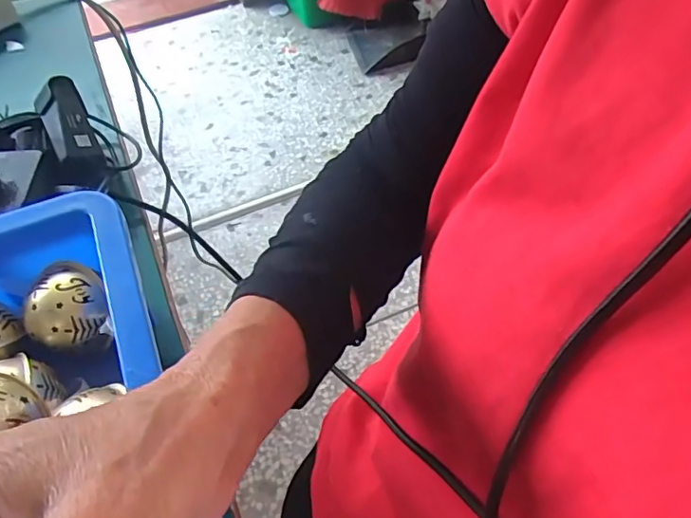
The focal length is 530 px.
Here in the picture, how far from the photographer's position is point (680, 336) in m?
0.160

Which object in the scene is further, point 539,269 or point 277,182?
point 277,182

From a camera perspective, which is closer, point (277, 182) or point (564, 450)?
point (564, 450)

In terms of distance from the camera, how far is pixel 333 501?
37.7 centimetres

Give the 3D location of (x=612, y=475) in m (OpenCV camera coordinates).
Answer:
(0.088, 0.072, 0.179)

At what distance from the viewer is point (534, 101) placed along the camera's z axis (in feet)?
0.619

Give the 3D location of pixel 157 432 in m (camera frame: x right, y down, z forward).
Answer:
(-0.052, 0.048, 0.147)

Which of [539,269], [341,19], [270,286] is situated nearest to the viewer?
[539,269]

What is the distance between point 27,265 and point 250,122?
1.321 metres

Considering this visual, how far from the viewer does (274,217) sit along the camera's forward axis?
1.361m

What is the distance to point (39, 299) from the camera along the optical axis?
300 mm

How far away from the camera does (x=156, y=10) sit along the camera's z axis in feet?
5.756

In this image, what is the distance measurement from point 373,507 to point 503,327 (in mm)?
197

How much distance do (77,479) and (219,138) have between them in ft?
4.877

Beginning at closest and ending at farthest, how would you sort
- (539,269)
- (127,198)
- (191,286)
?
(539,269) < (127,198) < (191,286)

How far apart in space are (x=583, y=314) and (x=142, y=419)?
0.141 meters

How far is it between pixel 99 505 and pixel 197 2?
2.016m

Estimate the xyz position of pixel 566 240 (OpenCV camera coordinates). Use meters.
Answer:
(0.074, -0.006, 0.181)

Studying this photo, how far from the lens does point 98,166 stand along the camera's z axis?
40.7cm

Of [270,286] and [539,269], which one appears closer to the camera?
[539,269]

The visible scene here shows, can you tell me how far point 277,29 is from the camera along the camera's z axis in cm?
177.3

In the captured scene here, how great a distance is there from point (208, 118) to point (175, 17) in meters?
0.472

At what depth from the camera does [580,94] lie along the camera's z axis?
0.577 feet
